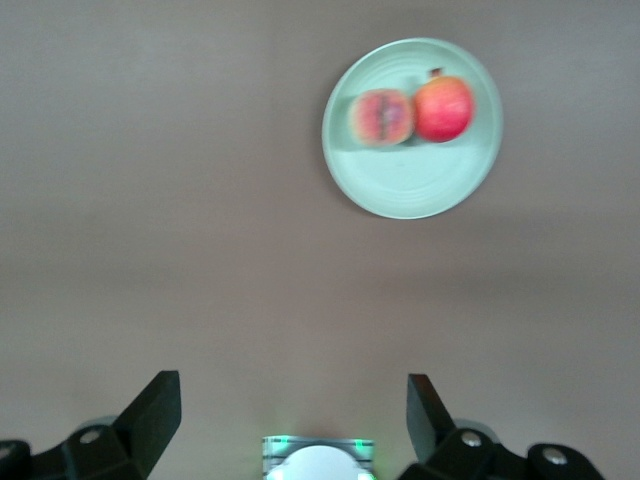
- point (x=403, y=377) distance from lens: 61.6 centimeters
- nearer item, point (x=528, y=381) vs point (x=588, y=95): point (x=588, y=95)
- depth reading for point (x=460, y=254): 56.1 centimeters
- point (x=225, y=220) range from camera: 56.1 centimeters
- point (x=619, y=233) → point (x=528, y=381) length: 26.2 centimeters
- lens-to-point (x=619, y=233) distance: 54.5 centimeters
